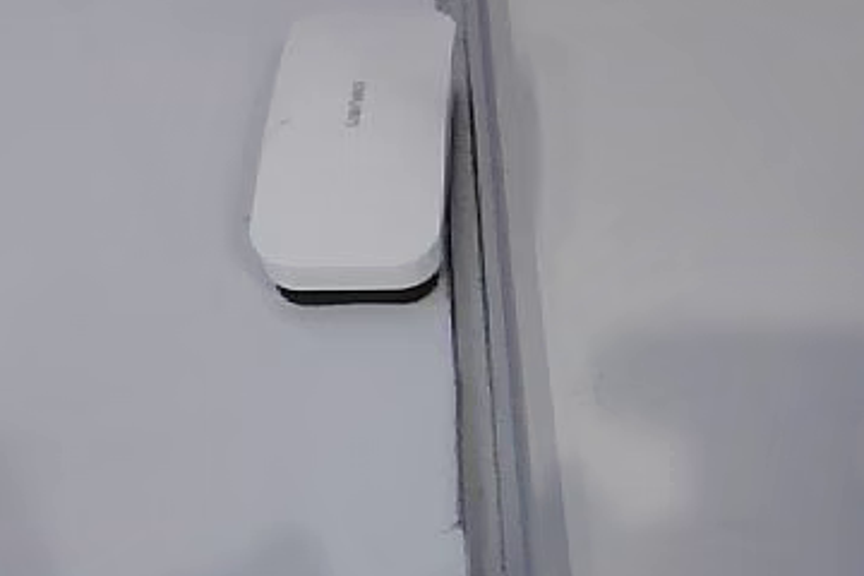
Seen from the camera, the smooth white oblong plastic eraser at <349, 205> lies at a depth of 38.1 centimetres.
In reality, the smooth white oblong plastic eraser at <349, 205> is 6.2 centimetres wide.
